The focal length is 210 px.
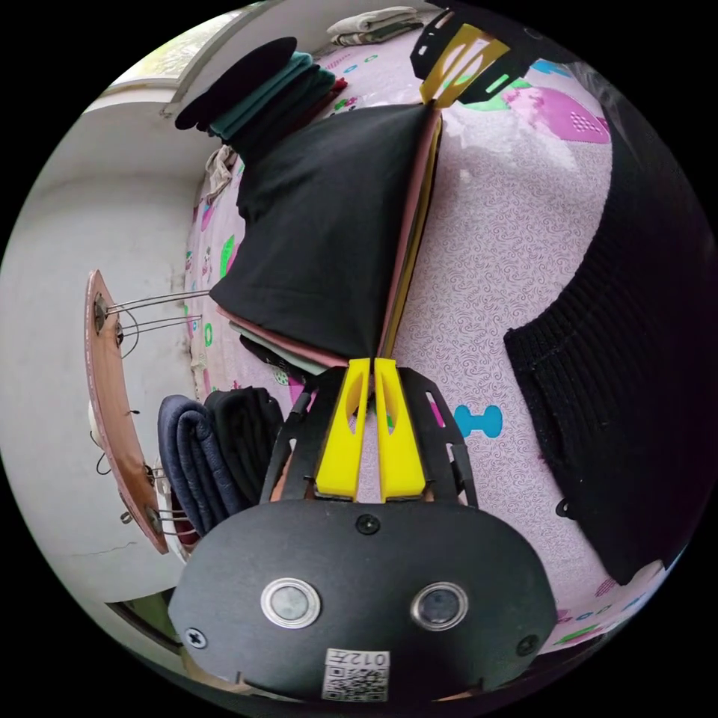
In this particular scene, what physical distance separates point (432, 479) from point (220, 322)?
586mm

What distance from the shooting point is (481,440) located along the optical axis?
14.8 cm

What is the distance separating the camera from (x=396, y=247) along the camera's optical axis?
5.55 inches

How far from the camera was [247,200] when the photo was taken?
229 millimetres

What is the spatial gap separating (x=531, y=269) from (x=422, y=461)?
148 mm

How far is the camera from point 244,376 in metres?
0.394

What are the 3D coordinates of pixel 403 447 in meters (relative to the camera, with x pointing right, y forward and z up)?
(0.016, 0.074, -0.031)

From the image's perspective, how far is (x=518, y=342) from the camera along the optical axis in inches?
4.78

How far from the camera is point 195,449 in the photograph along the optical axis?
0.221 m

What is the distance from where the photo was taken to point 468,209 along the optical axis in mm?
128

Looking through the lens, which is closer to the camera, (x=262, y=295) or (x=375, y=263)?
(x=375, y=263)

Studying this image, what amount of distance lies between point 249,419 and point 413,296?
0.277 meters

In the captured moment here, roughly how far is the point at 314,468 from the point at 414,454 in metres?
0.036

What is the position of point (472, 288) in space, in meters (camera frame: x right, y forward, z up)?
(0.084, 0.140, 0.058)

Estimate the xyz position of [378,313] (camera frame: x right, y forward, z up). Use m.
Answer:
(0.012, 0.149, 0.038)

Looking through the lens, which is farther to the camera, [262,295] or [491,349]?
[262,295]

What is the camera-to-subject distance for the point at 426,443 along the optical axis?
0.075m

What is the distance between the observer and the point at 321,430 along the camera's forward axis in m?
0.080

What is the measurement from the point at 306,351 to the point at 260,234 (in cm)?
17.3

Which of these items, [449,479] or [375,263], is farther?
[375,263]

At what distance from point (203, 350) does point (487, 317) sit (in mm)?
805

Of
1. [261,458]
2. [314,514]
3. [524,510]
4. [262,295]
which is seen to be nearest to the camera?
[314,514]

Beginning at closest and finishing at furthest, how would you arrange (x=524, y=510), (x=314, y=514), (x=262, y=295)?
(x=314, y=514) → (x=524, y=510) → (x=262, y=295)
